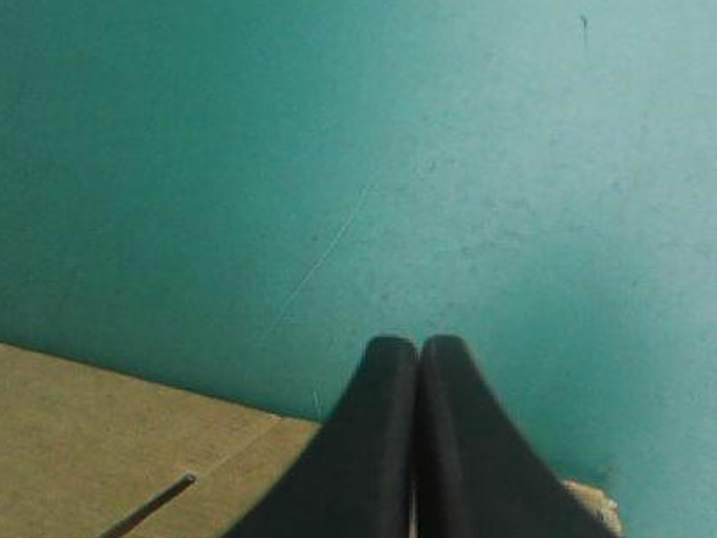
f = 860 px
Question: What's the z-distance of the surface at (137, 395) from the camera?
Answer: Estimated at 317 millimeters.

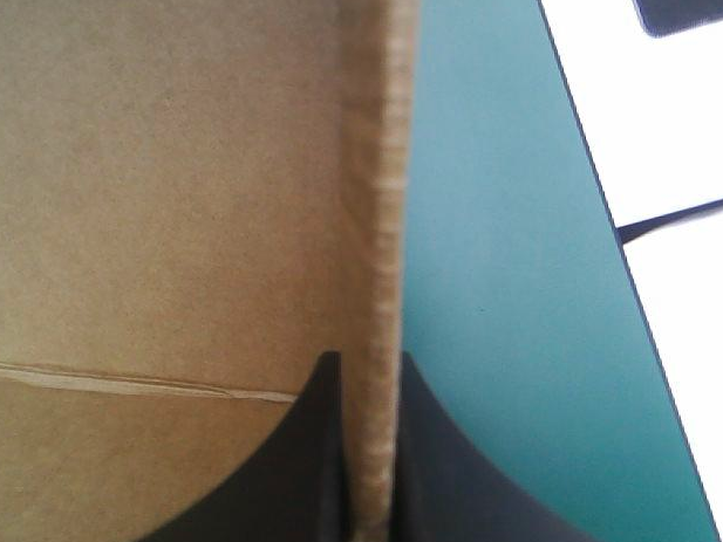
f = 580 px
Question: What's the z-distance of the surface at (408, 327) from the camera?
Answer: Estimated at 301 millimeters.

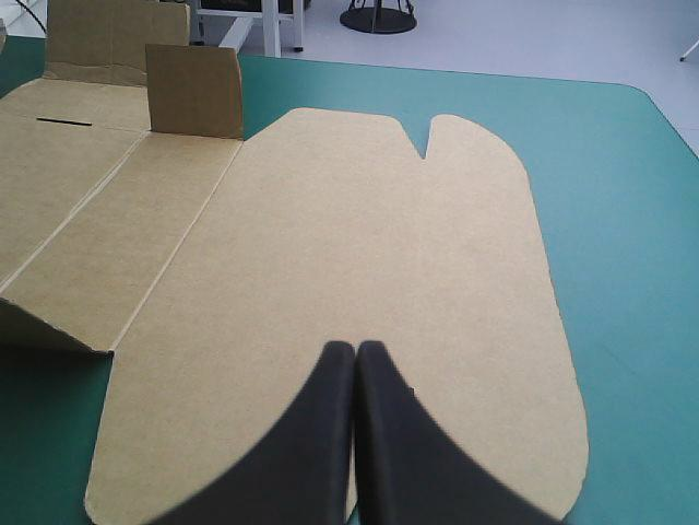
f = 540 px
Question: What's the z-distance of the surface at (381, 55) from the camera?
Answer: Estimated at 2890 millimeters.

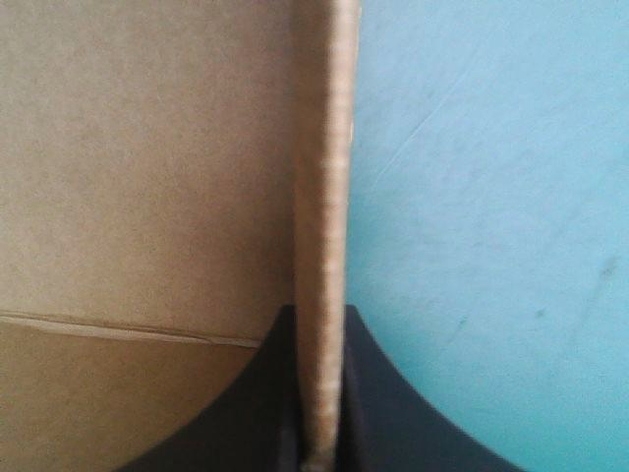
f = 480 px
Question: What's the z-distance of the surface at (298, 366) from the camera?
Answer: Estimated at 91 millimeters.

